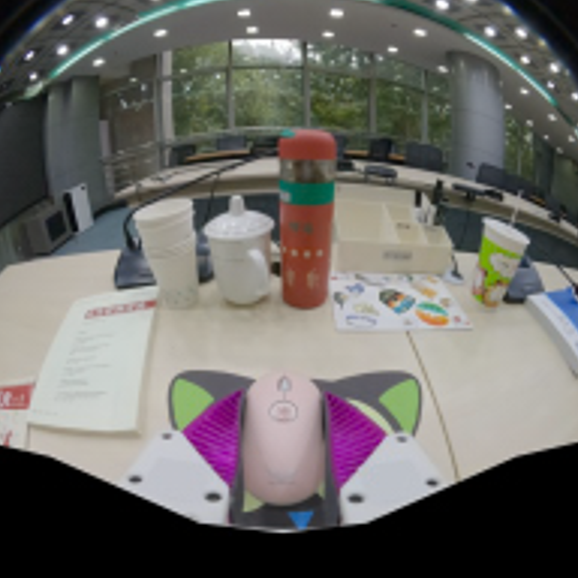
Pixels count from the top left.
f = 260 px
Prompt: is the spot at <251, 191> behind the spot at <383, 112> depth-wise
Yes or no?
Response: No

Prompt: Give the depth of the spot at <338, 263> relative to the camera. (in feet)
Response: Around 1.4 ft

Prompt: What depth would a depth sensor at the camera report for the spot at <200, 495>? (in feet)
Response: Around 0.2 ft

